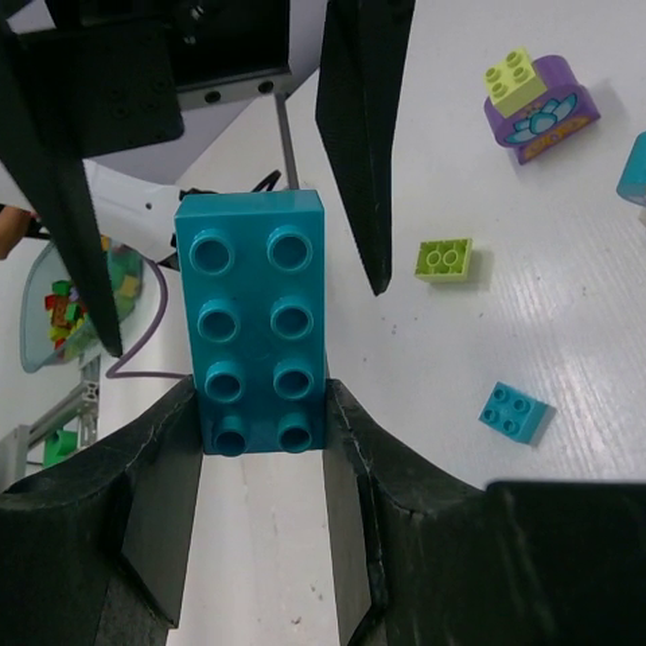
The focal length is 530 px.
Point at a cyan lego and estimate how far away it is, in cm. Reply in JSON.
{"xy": [250, 249], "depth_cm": 11.1}
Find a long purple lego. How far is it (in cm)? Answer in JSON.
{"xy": [564, 108], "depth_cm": 37.1}
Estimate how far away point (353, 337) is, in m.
0.51
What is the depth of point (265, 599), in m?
0.51
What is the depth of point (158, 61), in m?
0.16
